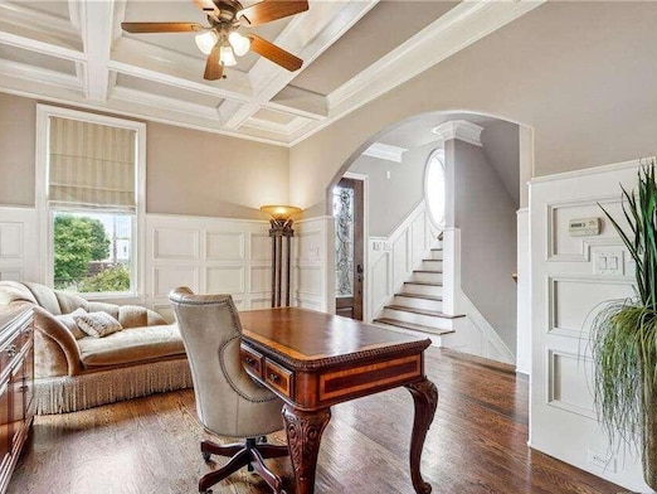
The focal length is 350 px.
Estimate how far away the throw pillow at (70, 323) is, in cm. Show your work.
Edge pixels: (78, 308), (78, 339)
Actual span: about 28.9 cm
Span in pixels = 339 - 308 = 31 px
Distance = focal length * actual span / span in pixels = 350 * 28.9 / 31 = 326.3 cm
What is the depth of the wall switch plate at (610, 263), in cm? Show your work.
Edge pixels: (590, 260), (625, 261)
Actual span: about 18.9 cm
Span in pixels = sqrt((625 - 590)^2 + (261 - 260)^2) = 35 px
Distance = focal length * actual span / span in pixels = 350 * 18.9 / 35 = 189.0 cm
